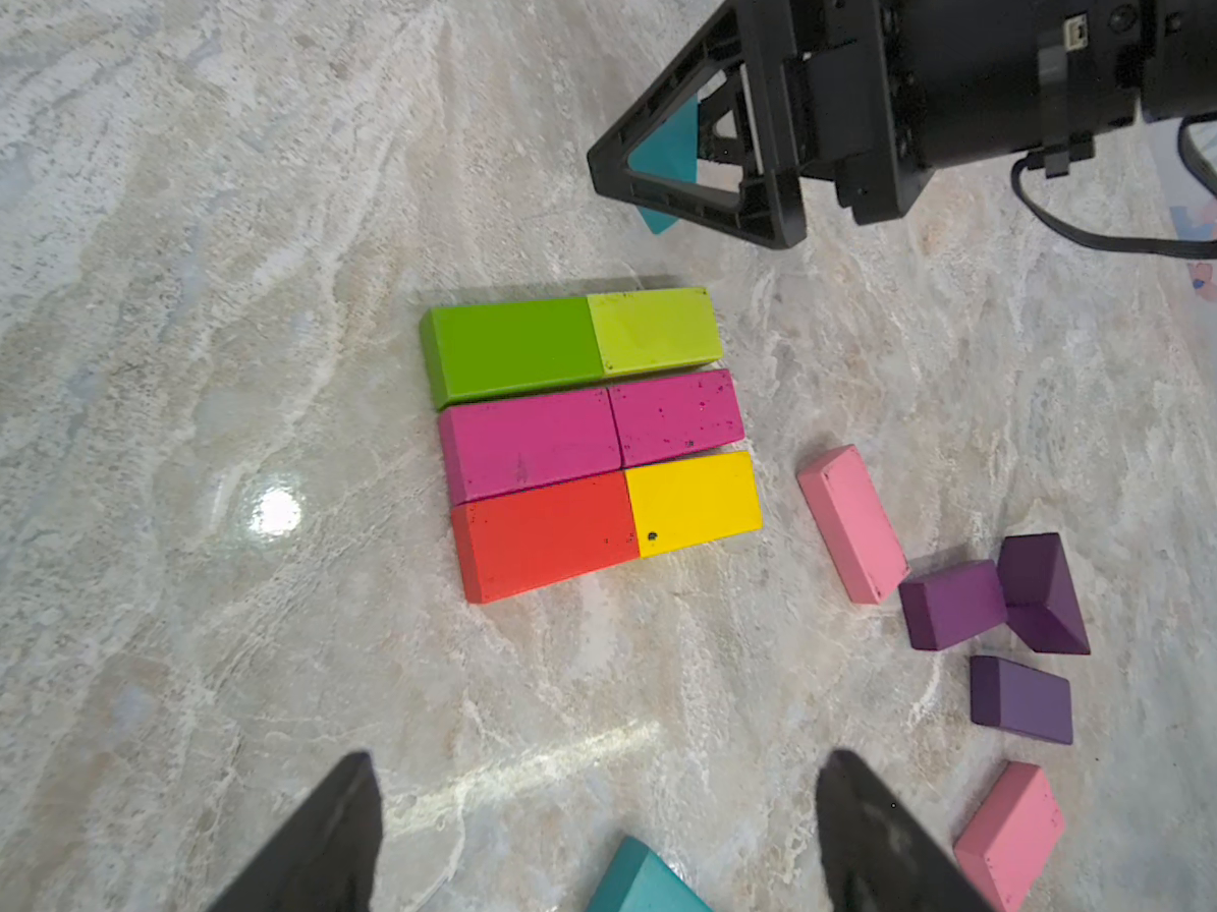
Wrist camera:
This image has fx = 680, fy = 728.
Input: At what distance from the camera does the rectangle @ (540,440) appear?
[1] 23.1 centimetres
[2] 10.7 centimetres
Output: 1
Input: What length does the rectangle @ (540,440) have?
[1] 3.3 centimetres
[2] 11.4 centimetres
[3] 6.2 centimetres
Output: 3
